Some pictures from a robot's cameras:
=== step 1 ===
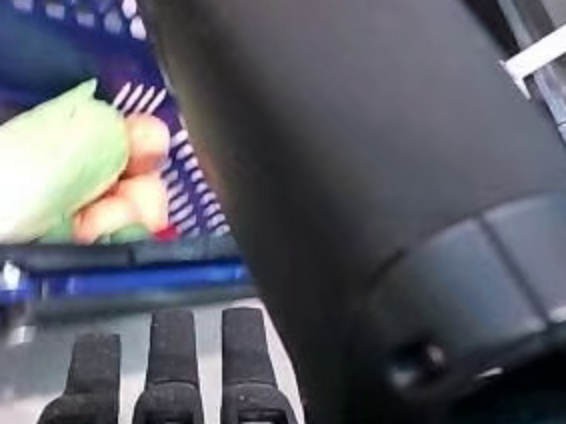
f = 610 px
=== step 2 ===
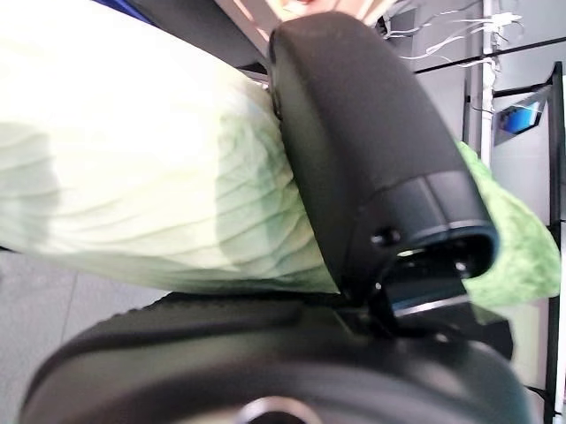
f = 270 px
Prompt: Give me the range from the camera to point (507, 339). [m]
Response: The depth at point (507, 339) is 0.051 m.

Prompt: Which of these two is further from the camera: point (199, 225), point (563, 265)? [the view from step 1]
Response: Between point (563, 265) and point (199, 225), the one that lies farther from the camera is point (199, 225).

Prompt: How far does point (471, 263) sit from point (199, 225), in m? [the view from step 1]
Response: Taking depth into account, point (199, 225) and point (471, 263) are 0.545 m apart.

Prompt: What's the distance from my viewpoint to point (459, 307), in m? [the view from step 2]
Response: Seen from the camera, point (459, 307) lies at a depth of 0.052 m.

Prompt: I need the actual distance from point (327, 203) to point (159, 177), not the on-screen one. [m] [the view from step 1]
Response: The estimated distance from point (159, 177) to point (327, 203) is 0.515 m.

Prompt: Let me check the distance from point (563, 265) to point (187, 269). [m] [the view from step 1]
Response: A string stretched from point (563, 265) to point (187, 269) would measure 0.231 m.

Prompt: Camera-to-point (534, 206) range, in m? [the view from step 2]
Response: The distance from the camera to point (534, 206) is 1.360 m.

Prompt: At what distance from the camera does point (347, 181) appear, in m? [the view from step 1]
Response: From where the picture was taken, point (347, 181) is about 0.059 m away.

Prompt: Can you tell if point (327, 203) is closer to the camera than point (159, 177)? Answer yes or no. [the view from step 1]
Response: yes

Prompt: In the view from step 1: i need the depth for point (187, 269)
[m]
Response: The distance between the camera and point (187, 269) comes out to 0.272 m.

